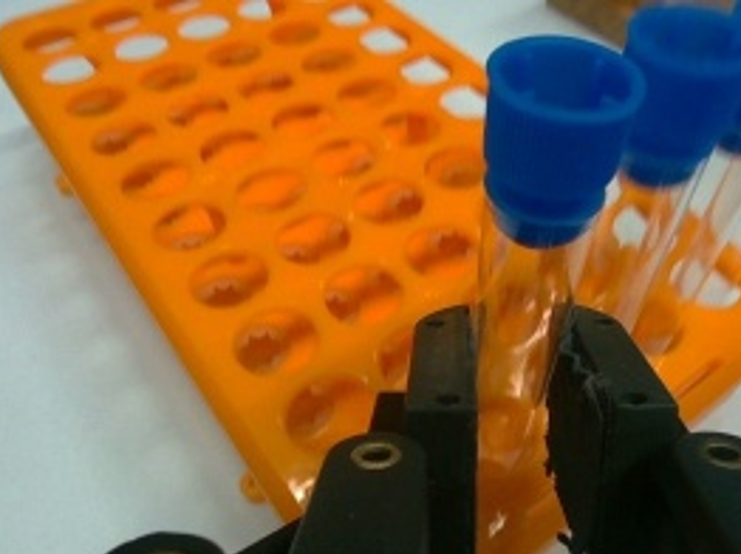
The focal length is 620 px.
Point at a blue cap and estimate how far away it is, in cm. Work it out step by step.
Pixel: (567, 86)
Endpoints: (558, 245), (567, 39)
Apparent span = √((567 - 558)² + (245 - 39)²) = 206 px
True span ≈ 2.0 cm
Distance = focal length · true span / apparent span = 620 · 2.0 / 206 = 6.0 cm
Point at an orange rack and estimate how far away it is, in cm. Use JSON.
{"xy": [258, 128], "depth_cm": 17.7}
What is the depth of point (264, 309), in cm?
13.8
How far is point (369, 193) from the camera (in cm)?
16.3
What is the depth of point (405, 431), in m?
0.078
